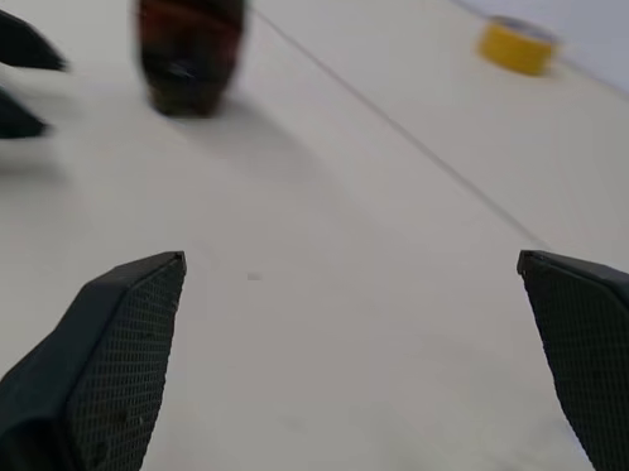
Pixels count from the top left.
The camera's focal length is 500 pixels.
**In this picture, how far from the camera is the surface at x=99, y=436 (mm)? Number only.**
63

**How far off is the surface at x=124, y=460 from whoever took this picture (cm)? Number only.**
7.0

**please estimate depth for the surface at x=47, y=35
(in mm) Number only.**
337

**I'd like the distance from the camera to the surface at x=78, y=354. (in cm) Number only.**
6.2

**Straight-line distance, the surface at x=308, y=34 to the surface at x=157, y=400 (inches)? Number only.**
17.7

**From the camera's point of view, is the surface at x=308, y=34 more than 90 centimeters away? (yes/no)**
No.

